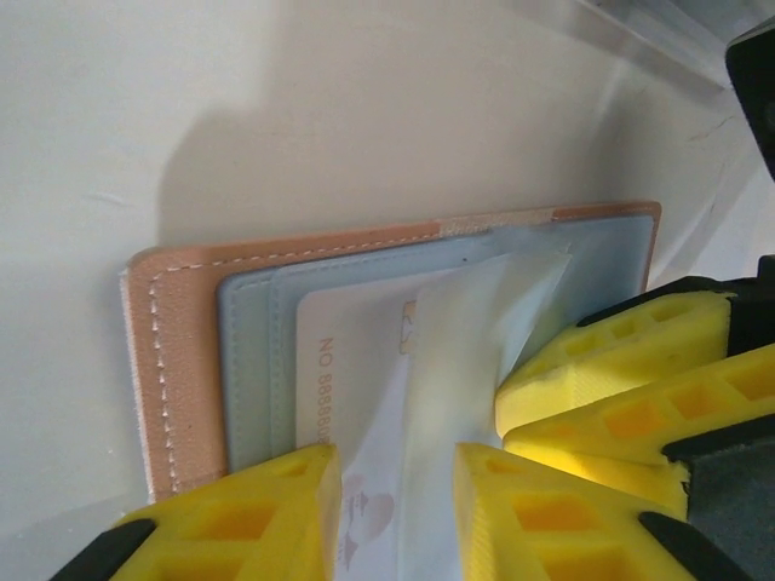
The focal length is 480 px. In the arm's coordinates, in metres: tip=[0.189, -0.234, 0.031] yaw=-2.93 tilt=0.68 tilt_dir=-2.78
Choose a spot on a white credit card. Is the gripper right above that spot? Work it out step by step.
White credit card: at (354, 329)
Going straight down, the gripper lands at: (362, 438)
Offset right in the picture ≈ -0.002 m
Offset up in the picture ≈ 0.026 m
Picture right, in the arm's axes = (cos(yaw), sin(yaw)) = (cos(-2.93), sin(-2.93)) = (-0.978, -0.210)
Picture up, in the arm's axes = (-sin(yaw), cos(yaw)) = (0.210, -0.978)
Move = offset right · picture right + offset up · picture up = -0.002 · (-0.978, -0.210) + 0.026 · (0.210, -0.978) = (0.007, -0.025) m
Goal = tip + move = (0.189, -0.234) + (0.007, -0.025) = (0.196, -0.259) m
Length of the move = √(0.007² + (-0.025)²) = 0.026 m
Lined up (within 0.02 m)? 0.026 ≥ 0.02, so no
